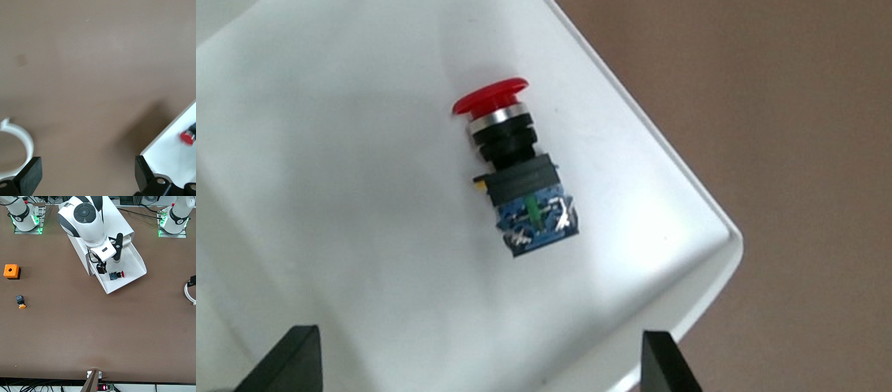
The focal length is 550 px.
Query: The button at (516, 175): does the gripper go up or down in its camera picture to point straight at it?
Result: Up.
Query: Given the gripper's current pointing direction, how far ahead of the fingertips is the button at (516, 175) (centimeters)? No need to be exact. Don't use digits.
Result: Nine centimetres.
Query: How far should the hand move laterally to line up with the button at (516, 175) (centimeters)? No need to be exact. Don't use digits.
Result: Right: one centimetre.
